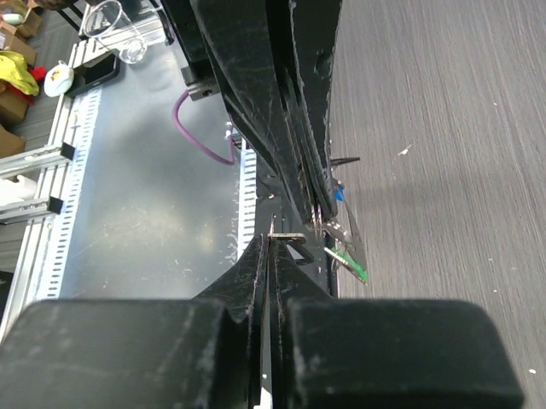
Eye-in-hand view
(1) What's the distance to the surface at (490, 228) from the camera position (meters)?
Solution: 0.380
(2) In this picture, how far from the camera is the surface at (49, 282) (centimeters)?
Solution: 58.2
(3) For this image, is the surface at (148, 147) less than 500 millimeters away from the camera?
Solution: no
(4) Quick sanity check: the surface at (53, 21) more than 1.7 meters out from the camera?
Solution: yes
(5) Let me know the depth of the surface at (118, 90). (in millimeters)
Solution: 691
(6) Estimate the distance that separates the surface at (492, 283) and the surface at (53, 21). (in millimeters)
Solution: 3243
